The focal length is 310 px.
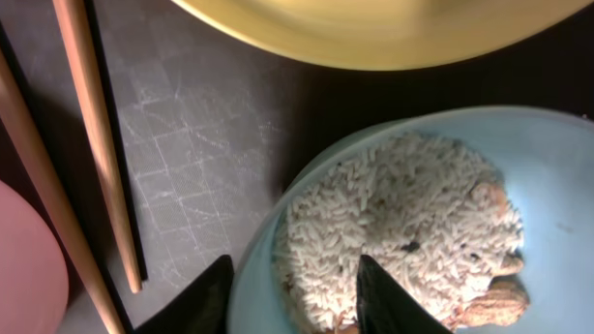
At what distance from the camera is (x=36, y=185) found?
0.111m

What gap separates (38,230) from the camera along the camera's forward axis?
113 mm

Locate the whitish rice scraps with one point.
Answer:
(392, 227)

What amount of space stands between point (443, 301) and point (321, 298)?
45 mm

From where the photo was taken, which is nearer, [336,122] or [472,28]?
[472,28]

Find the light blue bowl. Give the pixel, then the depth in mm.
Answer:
[537, 217], 108 mm

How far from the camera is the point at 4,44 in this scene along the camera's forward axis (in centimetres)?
10.0

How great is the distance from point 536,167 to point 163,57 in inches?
4.96

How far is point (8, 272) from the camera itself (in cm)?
9.5

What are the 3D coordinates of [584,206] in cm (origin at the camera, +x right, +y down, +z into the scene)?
(8.9, 1.2, 9.8)

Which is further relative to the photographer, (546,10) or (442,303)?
(442,303)

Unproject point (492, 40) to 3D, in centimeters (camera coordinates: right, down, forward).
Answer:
(5.4, -3.5, 8.7)

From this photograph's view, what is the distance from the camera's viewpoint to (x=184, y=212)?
122mm

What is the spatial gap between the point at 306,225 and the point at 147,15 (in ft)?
0.282

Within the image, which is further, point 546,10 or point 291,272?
point 291,272

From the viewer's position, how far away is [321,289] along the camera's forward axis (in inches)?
4.53

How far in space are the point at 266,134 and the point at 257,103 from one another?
11 millimetres

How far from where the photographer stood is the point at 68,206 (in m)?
0.117

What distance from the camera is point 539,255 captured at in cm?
11.1
